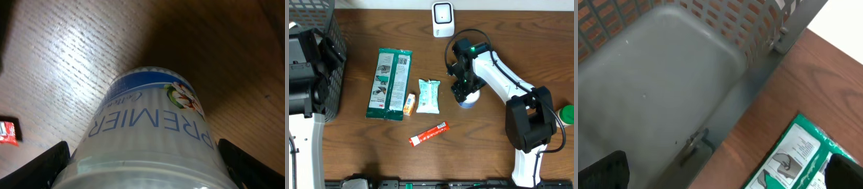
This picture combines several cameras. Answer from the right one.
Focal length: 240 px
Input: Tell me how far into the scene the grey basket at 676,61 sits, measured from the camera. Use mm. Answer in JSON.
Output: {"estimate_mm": 464}
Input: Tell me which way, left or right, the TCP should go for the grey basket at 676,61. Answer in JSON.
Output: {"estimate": "left"}
